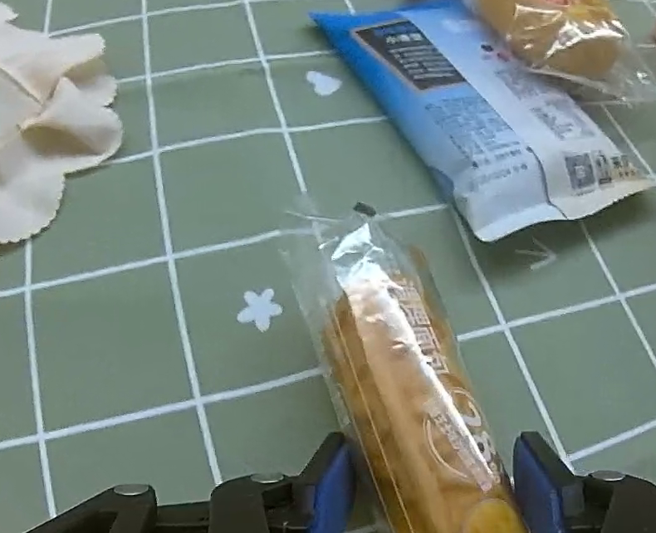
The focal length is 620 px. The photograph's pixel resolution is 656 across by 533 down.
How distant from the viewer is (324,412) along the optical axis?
0.587 feet

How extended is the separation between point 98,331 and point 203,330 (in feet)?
0.113

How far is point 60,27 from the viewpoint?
0.271 meters

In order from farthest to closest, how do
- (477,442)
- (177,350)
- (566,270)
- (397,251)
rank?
(566,270)
(177,350)
(397,251)
(477,442)

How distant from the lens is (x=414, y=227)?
0.718ft

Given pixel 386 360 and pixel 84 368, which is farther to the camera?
pixel 84 368

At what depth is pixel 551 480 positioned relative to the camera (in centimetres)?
10.6

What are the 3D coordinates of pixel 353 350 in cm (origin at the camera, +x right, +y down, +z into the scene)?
(0.6, 2.0, 15.0)

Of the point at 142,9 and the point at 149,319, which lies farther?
the point at 142,9

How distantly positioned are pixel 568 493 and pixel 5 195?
20.7cm

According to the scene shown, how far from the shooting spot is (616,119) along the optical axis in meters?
0.267

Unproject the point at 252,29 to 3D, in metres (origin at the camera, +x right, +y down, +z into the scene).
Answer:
(-0.038, -0.111, 0.277)

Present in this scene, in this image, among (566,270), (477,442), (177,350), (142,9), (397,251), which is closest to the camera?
(477,442)

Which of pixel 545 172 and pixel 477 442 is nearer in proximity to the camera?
pixel 477 442

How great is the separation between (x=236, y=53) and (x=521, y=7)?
126mm

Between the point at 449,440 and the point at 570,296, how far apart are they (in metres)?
0.102

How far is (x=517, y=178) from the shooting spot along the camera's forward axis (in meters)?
0.213

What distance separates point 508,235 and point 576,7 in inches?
4.52

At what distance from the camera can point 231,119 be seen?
0.241 m

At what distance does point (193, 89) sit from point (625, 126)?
0.197m

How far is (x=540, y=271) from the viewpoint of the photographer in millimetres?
213

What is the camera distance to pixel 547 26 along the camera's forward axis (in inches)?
9.31

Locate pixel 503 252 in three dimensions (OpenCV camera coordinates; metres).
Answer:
(0.062, -0.005, 0.216)
